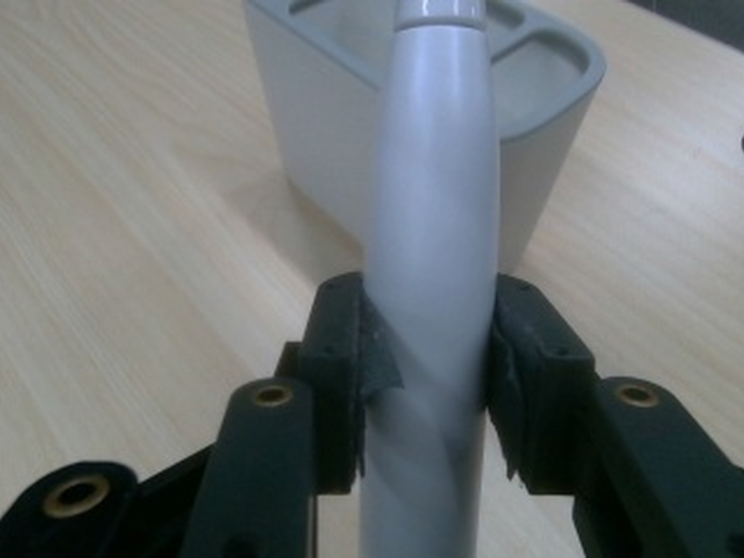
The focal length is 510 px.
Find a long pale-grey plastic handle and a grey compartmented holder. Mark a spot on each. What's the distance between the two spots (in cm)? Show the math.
Long pale-grey plastic handle: pixel (431, 233), depth ≈ 8.6 cm
Grey compartmented holder: pixel (533, 80), depth ≈ 20.2 cm
Offset in the image plane ≈ 9.0 cm
Depth offset = 20.2 − 8.6 = 11.6 cm
Total distance = √(offset in the image plane² + depth offset²) = √(9.0² + 11.6²) = 14.7 cm
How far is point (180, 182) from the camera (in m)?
0.29
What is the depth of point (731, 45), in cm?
135.8
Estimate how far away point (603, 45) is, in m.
0.37
